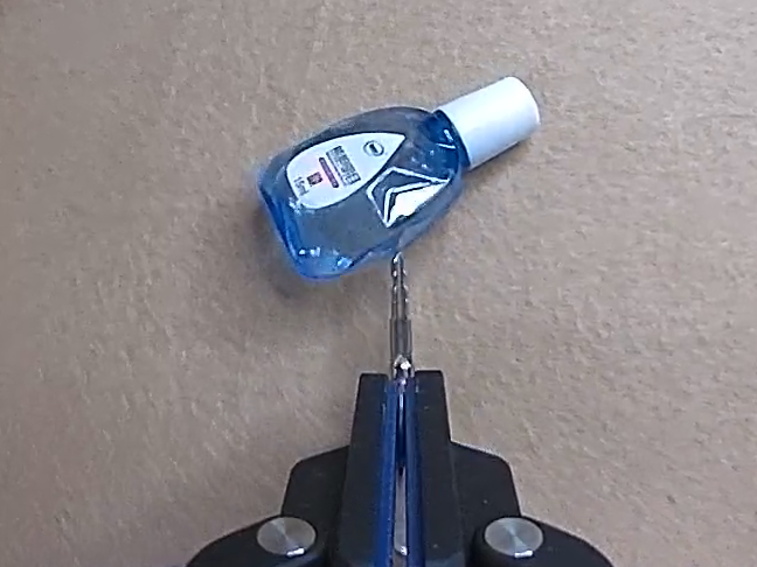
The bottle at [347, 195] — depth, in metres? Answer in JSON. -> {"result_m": 0.134}
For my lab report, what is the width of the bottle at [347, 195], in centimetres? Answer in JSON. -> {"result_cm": 2.5}
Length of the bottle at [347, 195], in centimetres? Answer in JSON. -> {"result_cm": 5.7}
